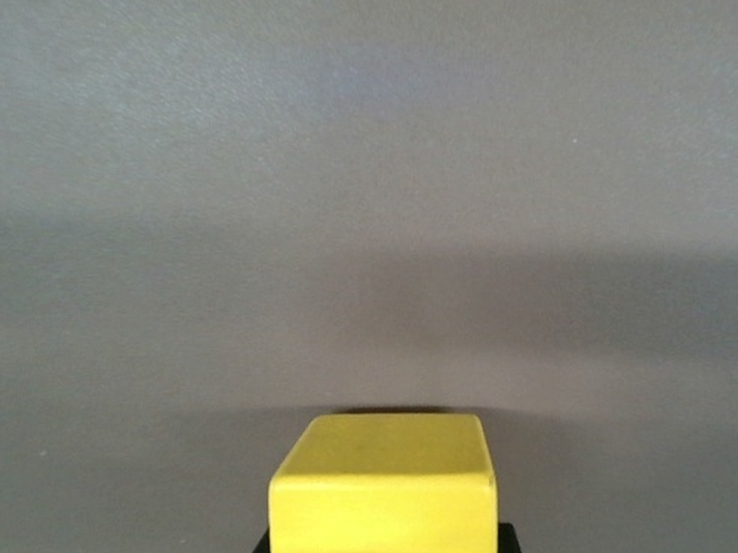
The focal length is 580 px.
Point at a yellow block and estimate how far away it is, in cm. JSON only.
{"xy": [381, 498], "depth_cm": 12.4}
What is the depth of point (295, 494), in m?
0.123
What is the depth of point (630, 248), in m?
0.167
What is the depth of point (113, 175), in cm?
16.1
